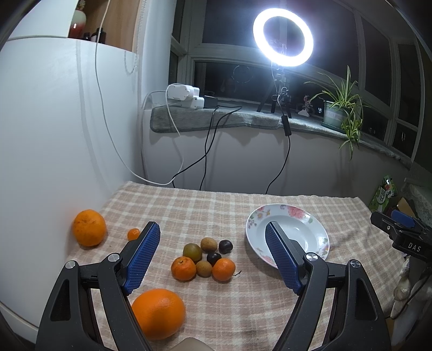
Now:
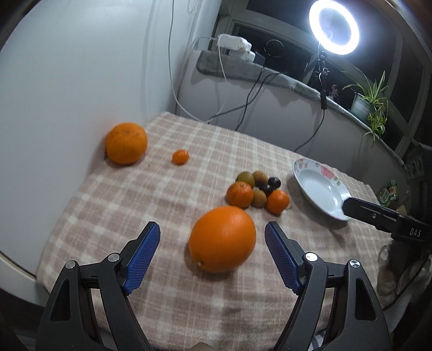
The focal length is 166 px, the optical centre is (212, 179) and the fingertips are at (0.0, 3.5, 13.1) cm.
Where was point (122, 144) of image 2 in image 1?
[83, 232]
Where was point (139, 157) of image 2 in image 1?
[102, 238]
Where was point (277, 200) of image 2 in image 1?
[219, 271]
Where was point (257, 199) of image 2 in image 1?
[200, 270]
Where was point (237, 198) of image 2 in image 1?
[177, 274]
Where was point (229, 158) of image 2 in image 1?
[182, 226]
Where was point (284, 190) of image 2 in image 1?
[240, 249]
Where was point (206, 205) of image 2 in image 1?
[153, 281]
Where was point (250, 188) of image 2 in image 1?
[191, 262]
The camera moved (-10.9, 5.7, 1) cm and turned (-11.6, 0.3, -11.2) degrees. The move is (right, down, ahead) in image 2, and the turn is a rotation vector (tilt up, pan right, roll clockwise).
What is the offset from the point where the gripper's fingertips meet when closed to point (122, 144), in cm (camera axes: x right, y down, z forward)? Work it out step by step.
Match in image 1: (83, 232)
Lens distortion: too large to triangulate
Depth ~ 22.2 cm
Right of the camera ~ -13.6 cm
Down from the camera ~ -5.4 cm
Offset = (right, down, depth) - fingertips = (-13.6, -5.4, 22.2) - (0.0, 3.5, 13.1) = (-13.6, -8.9, 9.1) cm
Between the fingers? no
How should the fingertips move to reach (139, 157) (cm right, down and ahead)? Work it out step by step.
Match in image 1: (102, 238)
Lens distortion: too large to triangulate
Depth ~ 25.4 cm
Right of the camera ~ -12.1 cm
Down from the camera ~ -3.6 cm
Offset = (right, down, depth) - fingertips = (-12.1, -3.6, 25.4) - (0.0, 3.5, 13.1) = (-12.1, -7.1, 12.3) cm
Between the fingers? no
